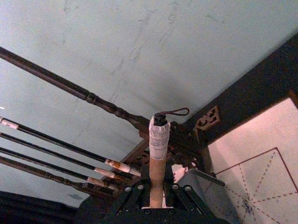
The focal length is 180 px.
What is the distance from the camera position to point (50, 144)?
0.530 m

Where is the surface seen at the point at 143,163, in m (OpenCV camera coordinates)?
(-0.008, 0.089, 0.321)

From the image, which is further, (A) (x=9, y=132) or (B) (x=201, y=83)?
(A) (x=9, y=132)

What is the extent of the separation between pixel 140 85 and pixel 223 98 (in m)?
0.154

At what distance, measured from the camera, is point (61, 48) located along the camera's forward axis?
0.305 metres

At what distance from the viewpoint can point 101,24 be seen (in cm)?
27.2

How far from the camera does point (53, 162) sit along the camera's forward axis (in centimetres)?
61.0

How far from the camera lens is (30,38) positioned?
0.968 ft

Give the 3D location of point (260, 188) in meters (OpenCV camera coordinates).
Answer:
(0.127, 0.086, 0.205)

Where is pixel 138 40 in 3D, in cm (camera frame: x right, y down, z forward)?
(-1.5, -11.2, 28.7)

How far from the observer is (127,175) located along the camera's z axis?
0.364 metres

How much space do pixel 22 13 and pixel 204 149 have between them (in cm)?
34.6

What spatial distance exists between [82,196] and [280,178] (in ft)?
2.743

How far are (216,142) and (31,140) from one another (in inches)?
19.76

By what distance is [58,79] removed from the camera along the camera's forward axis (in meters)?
0.211

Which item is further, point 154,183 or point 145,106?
point 145,106

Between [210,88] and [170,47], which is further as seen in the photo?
[210,88]

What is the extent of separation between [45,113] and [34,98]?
4.8cm

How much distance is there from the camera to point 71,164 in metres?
0.611

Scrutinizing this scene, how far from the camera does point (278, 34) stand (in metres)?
0.263

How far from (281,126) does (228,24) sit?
155 mm

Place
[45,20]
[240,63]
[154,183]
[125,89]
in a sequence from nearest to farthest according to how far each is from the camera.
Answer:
[154,183] < [45,20] < [240,63] < [125,89]

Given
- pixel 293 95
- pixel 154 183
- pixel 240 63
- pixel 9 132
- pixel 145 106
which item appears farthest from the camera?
pixel 9 132
